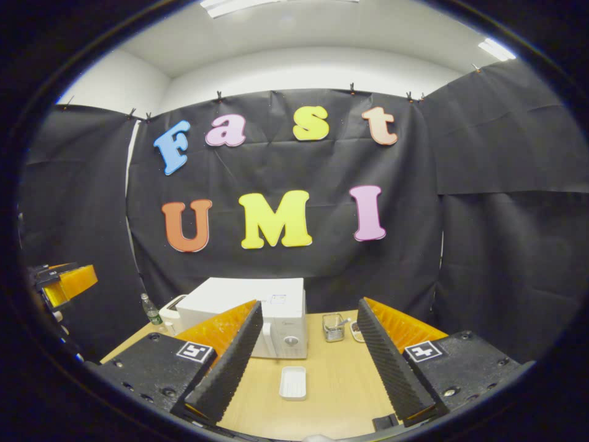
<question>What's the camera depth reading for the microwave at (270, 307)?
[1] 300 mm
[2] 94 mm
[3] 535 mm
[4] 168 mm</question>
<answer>[3]</answer>
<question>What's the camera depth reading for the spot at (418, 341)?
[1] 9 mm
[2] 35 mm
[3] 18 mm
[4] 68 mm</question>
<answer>[4]</answer>
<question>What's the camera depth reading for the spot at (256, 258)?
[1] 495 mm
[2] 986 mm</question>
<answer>[2]</answer>
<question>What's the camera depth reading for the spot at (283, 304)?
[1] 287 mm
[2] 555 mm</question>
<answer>[2]</answer>
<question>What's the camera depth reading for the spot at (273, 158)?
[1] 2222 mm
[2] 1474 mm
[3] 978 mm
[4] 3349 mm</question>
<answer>[3]</answer>
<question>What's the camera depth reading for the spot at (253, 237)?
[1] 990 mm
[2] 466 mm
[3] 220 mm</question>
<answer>[1]</answer>
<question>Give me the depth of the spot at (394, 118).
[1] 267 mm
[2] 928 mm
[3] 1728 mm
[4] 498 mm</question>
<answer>[2]</answer>
